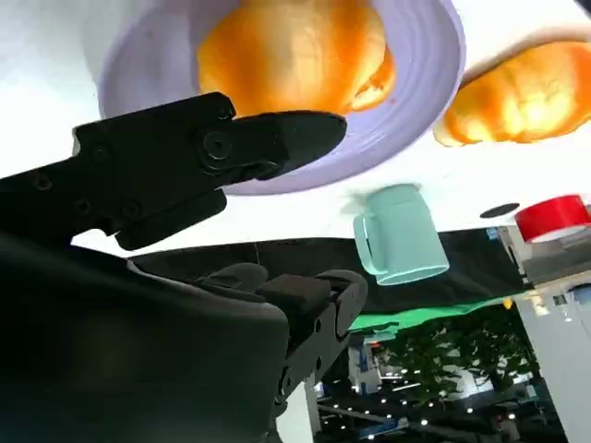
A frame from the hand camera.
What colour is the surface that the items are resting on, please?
A white surface.
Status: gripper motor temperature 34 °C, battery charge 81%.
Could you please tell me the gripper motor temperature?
34 °C.
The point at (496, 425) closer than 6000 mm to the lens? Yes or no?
yes
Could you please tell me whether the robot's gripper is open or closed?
The gripper is open, with its two jaws apart.
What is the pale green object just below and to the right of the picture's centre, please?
It is a mug with a handle.
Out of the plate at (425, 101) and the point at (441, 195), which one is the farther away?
point at (441, 195)
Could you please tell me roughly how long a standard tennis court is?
A standard tennis court is about 23.8 metres (78 feet) long.
